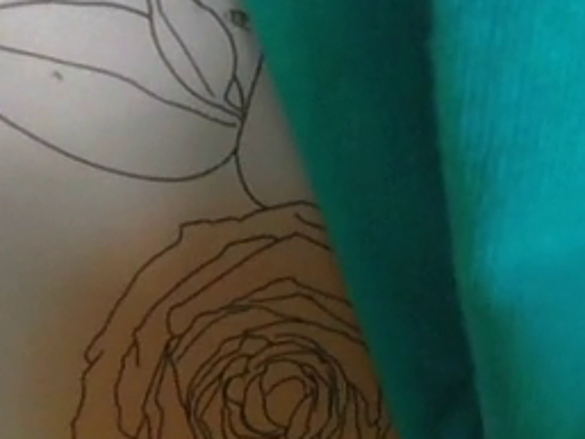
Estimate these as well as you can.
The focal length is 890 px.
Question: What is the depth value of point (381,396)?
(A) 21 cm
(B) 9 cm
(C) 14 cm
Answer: (B) 9 cm

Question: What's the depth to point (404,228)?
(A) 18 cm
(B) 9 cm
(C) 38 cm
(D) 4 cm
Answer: (B) 9 cm

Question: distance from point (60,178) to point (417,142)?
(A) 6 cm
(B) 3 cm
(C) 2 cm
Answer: (B) 3 cm

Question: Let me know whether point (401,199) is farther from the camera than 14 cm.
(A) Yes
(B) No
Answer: (B) No

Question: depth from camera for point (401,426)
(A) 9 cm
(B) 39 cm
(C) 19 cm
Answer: (A) 9 cm

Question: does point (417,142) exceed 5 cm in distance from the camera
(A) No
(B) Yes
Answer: (B) Yes

